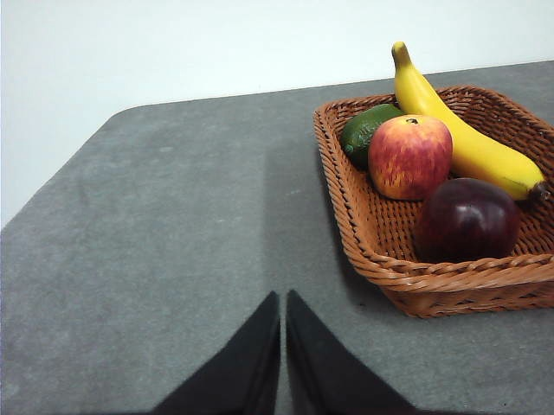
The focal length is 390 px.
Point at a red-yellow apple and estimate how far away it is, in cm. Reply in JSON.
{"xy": [410, 149], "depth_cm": 31.1}
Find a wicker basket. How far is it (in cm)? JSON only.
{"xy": [376, 224], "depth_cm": 32.3}
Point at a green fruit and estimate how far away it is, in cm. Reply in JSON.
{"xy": [360, 127], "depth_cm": 38.0}
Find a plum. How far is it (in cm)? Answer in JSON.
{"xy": [468, 220], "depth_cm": 24.2}
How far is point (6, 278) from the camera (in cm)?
32.6
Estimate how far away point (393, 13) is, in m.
0.644
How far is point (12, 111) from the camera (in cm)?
69.1
